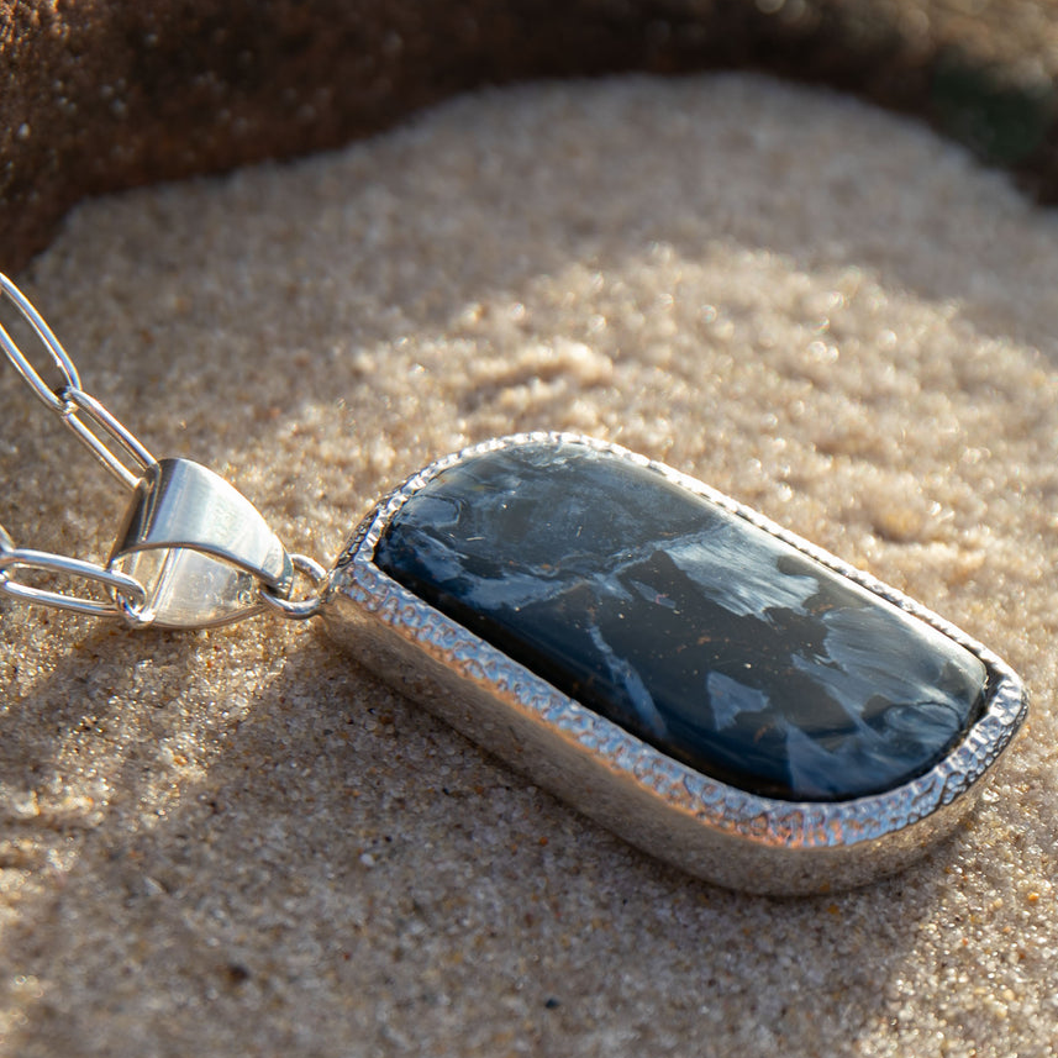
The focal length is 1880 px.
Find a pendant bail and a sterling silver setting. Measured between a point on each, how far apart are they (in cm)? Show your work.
Pendant bail: pixel (199, 549), depth ≈ 9.1 cm
Sterling silver setting: pixel (641, 769), depth ≈ 8.5 cm
Offset in the image plane ≈ 2.4 cm
Depth offset = 9.1 - 8.5 = 0.6 cm
Distance = sqrt(offset in the image plane^2 + depth offset^2) = sqrt(2.4^2 + 0.6^2) = 2.5 cm
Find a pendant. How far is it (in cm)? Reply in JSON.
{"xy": [677, 661], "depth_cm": 8.7}
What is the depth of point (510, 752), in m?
0.090
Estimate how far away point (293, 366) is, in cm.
10.4
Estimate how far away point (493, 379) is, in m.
0.105
